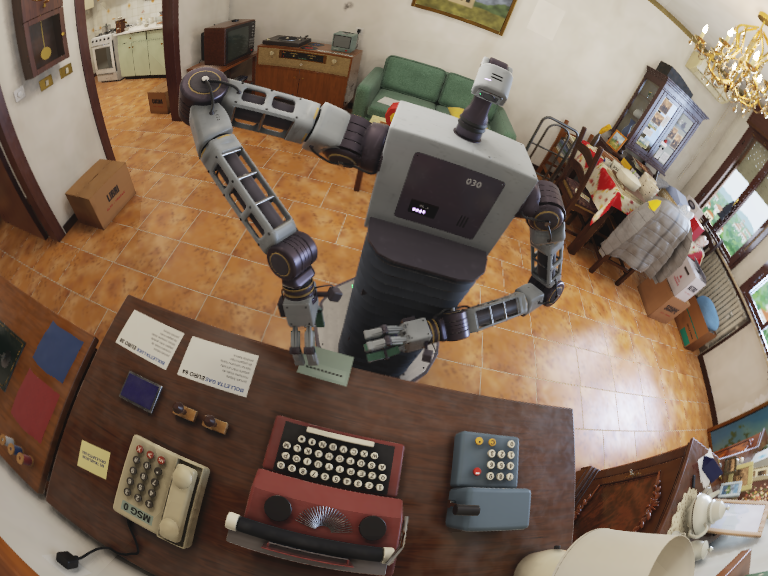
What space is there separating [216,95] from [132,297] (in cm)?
61.0

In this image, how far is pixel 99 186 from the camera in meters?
1.446

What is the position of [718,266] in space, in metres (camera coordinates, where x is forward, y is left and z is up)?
(2.282, -4.082, 0.262)

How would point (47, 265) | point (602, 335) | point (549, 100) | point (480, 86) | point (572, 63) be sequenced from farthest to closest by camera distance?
point (549, 100)
point (572, 63)
point (602, 335)
point (47, 265)
point (480, 86)

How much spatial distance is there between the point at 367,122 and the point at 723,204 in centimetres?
3348.8

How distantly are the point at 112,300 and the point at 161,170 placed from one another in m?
1.281

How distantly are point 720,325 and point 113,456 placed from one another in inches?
190.42

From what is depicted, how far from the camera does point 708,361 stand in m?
2.160

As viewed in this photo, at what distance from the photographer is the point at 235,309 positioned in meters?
1.574

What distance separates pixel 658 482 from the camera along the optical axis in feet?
2.554

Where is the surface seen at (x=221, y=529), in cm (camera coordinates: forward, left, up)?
(46.7, 34.4, -51.1)

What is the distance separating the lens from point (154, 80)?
10.264 ft

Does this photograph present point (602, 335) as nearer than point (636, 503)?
No

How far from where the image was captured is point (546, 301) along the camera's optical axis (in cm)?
93.1

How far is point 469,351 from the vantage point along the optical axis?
1758mm

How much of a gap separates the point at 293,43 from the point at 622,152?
3.628m

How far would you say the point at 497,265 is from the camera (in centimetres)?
223.3

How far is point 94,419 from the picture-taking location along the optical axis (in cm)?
49.6

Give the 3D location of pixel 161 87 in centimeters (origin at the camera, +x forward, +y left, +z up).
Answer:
(242.4, 251.2, 226.4)

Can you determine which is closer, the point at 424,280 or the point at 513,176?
the point at 513,176

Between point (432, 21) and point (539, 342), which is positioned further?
point (432, 21)

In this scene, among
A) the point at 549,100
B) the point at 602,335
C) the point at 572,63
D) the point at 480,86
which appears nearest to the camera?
the point at 480,86

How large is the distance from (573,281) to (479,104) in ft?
7.669
